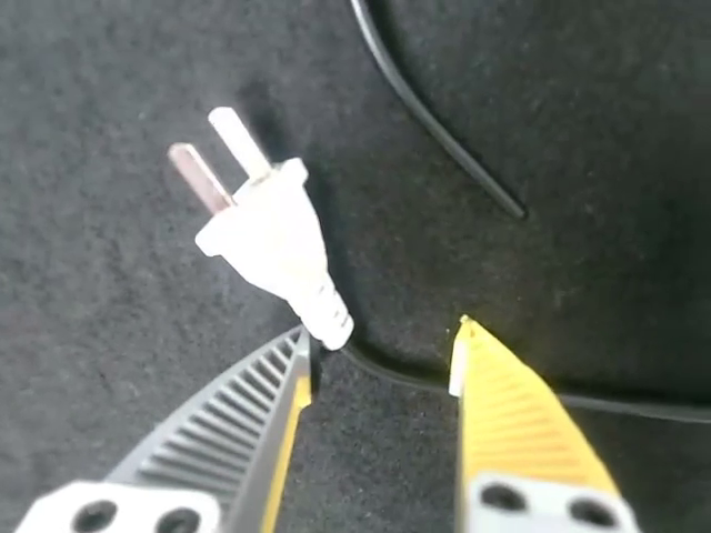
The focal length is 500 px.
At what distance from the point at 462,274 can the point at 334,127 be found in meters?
0.046

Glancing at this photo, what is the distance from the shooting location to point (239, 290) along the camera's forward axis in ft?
0.457

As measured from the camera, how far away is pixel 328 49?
109 millimetres

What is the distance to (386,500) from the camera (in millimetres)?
154

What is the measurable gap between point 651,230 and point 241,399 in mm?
96

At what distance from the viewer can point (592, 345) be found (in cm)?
12.7

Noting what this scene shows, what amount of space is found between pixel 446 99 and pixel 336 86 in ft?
0.079

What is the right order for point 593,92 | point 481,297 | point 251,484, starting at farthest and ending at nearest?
point 481,297 → point 593,92 → point 251,484

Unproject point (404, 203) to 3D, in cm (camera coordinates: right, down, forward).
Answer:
(1.4, -1.3, 11.7)

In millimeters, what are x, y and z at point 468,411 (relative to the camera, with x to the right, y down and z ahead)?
(23, 29, 95)

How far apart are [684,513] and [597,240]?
9.4 cm

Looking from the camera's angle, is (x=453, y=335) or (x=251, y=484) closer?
(x=251, y=484)

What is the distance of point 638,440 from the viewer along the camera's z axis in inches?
5.31

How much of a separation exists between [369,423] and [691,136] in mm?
104

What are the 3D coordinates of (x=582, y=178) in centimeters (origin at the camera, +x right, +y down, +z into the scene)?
(5.2, -1.8, 11.1)

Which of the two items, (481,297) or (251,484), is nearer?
(251,484)

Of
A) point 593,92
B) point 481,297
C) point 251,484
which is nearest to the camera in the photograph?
point 251,484

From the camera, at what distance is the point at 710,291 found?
4.64 inches

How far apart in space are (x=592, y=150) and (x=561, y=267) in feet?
0.090

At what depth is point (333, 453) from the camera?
14.9 centimetres

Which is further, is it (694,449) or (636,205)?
(694,449)

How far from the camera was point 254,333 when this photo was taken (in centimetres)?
14.4

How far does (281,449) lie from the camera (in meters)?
0.097
